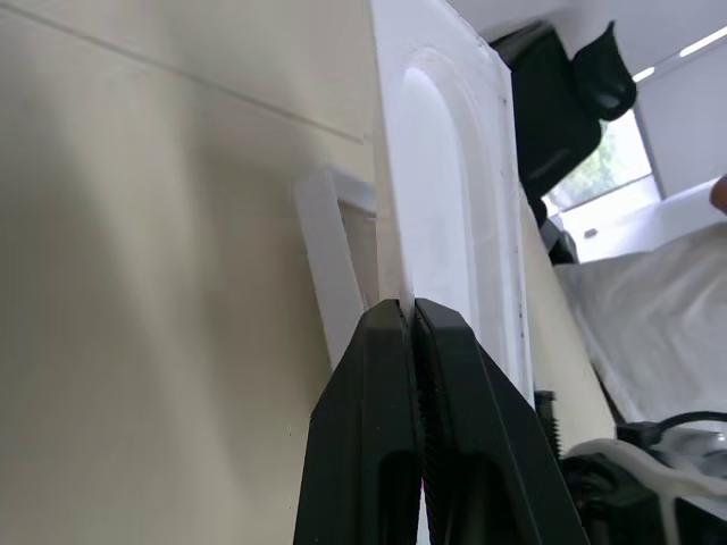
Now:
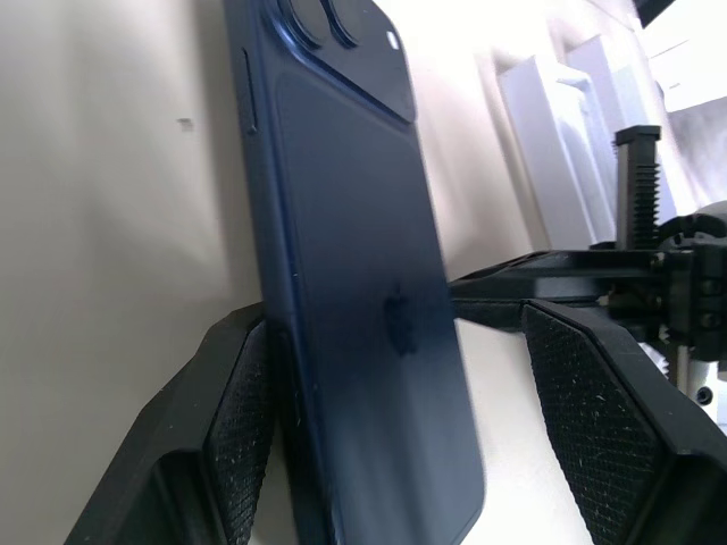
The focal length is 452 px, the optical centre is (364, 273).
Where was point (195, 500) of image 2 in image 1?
on the gripper
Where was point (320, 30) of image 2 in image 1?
out of view
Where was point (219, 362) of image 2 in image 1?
on the gripper
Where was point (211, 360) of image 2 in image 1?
on the gripper
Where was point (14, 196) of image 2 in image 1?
out of view
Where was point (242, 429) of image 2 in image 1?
on the gripper
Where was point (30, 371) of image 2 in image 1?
out of view
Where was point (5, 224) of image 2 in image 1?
out of view
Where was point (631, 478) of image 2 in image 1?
on the gripper
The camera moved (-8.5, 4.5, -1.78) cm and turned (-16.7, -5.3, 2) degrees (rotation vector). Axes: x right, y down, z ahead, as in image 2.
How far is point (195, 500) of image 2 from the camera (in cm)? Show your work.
Match in image 1: it moves with the camera, so can't triangulate
Estimated depth ≈ 6.0 cm
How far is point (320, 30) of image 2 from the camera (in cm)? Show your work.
Match in image 1: out of view, so can't triangulate
Estimated depth ≈ 11.3 cm
